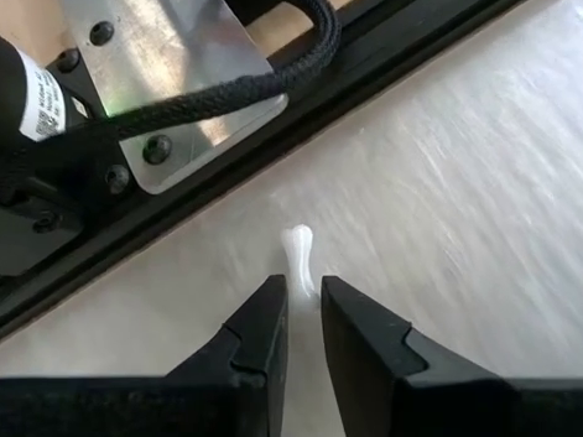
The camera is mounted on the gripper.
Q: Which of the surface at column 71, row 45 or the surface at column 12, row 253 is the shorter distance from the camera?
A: The surface at column 12, row 253 is closer to the camera.
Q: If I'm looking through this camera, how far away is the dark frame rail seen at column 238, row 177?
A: Somewhere near 131 millimeters.
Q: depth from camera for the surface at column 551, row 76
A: About 119 millimeters.
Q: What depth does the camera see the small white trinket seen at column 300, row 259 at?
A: That's 123 millimeters.
